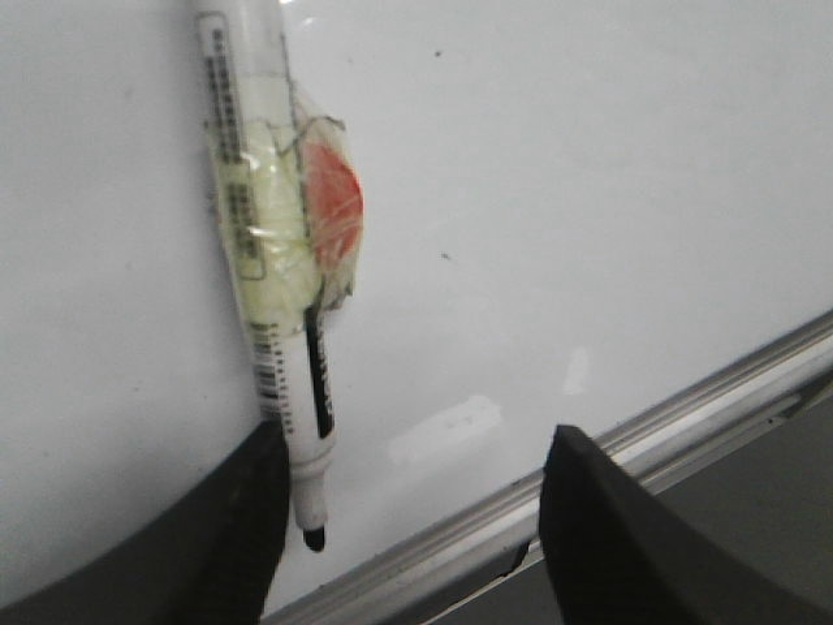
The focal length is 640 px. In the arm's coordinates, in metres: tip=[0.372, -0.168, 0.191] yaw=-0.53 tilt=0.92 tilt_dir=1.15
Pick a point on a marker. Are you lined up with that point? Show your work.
Marker: at (267, 261)
Where the gripper would land if lowered vertically: (443, 547)
Error right in the picture ~ -0.023 m
Error up in the picture ~ 0.029 m
Picture right, in the arm's axes = (cos(yaw), sin(yaw)) = (cos(-0.53), sin(-0.53)) = (0.863, -0.506)
Picture up, in the arm's axes = (-sin(yaw), cos(yaw)) = (0.506, 0.863)
Move = error right * picture right + error up * picture up = -0.023 * (0.863, -0.506) + 0.029 * (0.506, 0.863) = (-0.005, 0.037) m
Goal = tip + move = (0.372, -0.168) + (-0.005, 0.037) = (0.367, -0.131) m
Distance to move = sqrt((-0.005)**2 + 0.037**2) = 0.037 m
Lined up (within 0.02 m)? 0.037 >= 0.02, so no
